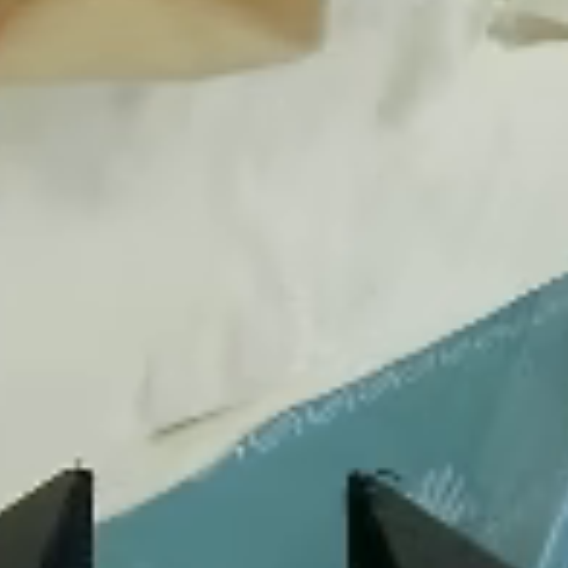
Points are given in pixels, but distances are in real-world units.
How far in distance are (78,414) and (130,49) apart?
82 millimetres

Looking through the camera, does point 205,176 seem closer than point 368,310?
Yes

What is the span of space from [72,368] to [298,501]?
161mm

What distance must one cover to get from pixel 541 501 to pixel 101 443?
46.6cm

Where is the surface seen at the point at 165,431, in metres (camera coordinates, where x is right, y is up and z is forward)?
(-0.029, -0.036, 0.337)

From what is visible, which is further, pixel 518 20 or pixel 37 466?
pixel 518 20

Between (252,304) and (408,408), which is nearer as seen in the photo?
(252,304)

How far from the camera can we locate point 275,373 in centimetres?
37.9

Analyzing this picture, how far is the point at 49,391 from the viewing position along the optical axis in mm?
287

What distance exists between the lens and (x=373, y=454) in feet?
1.58

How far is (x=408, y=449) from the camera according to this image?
20.15 inches

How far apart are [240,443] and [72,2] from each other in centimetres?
16.5

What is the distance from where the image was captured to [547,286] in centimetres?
60.1

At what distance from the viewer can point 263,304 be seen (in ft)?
1.18

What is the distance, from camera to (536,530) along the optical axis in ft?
2.45

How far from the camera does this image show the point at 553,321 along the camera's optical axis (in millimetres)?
631

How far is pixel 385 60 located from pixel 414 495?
0.22 m

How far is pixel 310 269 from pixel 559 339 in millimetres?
303

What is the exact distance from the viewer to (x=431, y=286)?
1.510ft

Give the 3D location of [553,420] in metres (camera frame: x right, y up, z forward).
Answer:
(0.134, -0.068, 0.698)

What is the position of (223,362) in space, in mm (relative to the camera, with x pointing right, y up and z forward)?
(-15, -20, 351)
